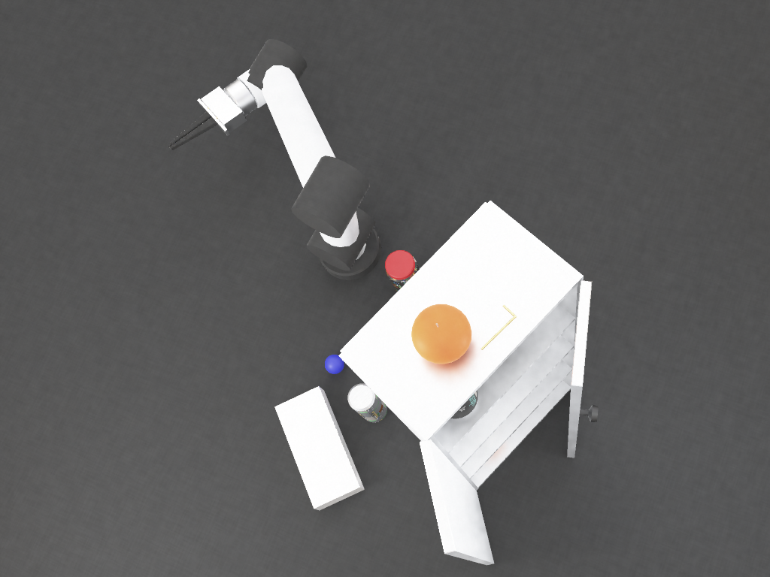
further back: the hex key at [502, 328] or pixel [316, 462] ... pixel [316, 462]
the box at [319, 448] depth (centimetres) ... 175
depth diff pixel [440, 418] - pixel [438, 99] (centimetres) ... -89
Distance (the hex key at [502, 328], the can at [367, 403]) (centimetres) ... 60
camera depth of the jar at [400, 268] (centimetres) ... 174
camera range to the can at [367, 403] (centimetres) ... 167
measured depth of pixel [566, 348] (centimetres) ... 143
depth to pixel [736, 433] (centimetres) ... 166
